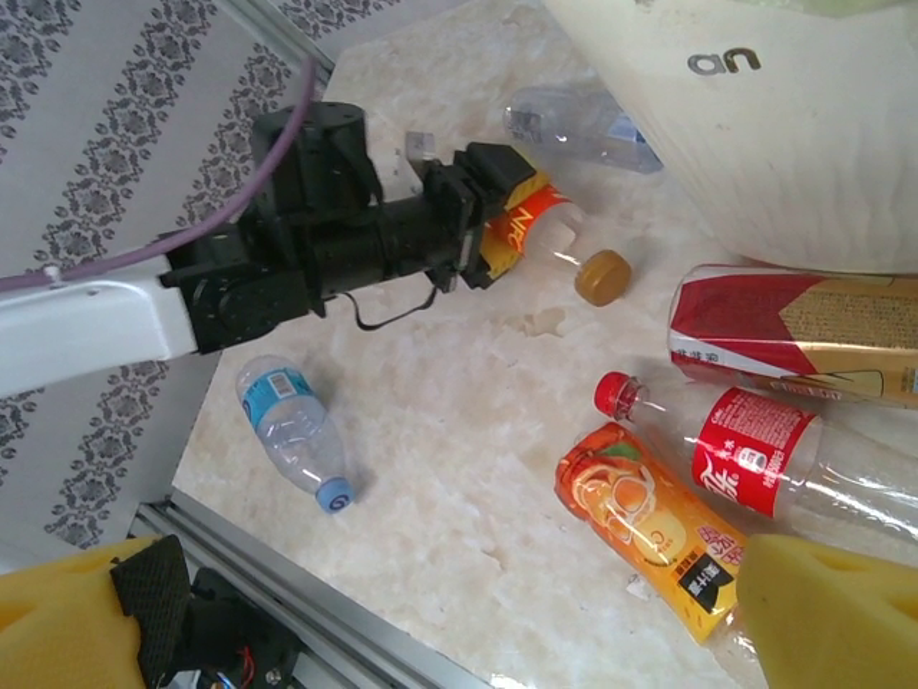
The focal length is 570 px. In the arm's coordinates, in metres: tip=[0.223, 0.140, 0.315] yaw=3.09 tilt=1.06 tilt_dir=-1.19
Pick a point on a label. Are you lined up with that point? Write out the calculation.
Label: at (750, 434)
Spot straight below the gripper: (790, 607)
Gap right in the image ≈ 0.012 m, after correcting for the viewing angle (in raw pixels, the point is left of the landing spot)
Gap up in the image ≈ 0.082 m
Image right, in the arm's axes = (cos(yaw), sin(yaw)) = (cos(3.09), sin(3.09)) = (-0.999, 0.052)
Image up, in the arm's axes = (-sin(yaw), cos(yaw)) = (-0.052, -0.999)
Move = gap right × image right + gap up × image up = 0.012 × (-0.999, 0.052) + 0.082 × (-0.052, -0.999) = (-0.016, -0.081) m
Goal = tip + move = (0.223, 0.140) + (-0.016, -0.081) = (0.207, 0.059) m
Length of the move = √((-0.016)² + (-0.081)²) = 0.083 m
Lined up (within 0.02 m)? 0.083 ≥ 0.02, so no
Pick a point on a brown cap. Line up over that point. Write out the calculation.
Brown cap: at (604, 279)
Spot straight below the gripper: (790, 607)
Gap right in the image ≈ -0.061 m
Gap up in the image ≈ 0.218 m
Image right, in the arm's axes = (cos(yaw), sin(yaw)) = (cos(3.09), sin(3.09)) = (-0.999, 0.052)
Image up, in the arm's axes = (-sin(yaw), cos(yaw)) = (-0.052, -0.999)
Move = gap right × image right + gap up × image up = -0.061 × (-0.999, 0.052) + 0.218 × (-0.052, -0.999) = (0.050, -0.221) m
Goal = tip + move = (0.223, 0.140) + (0.050, -0.221) = (0.273, -0.081) m
Length of the move = √(0.050² + (-0.221)²) = 0.227 m
Lined up already (within 0.02 m)? 0.227 ≥ 0.02, so no
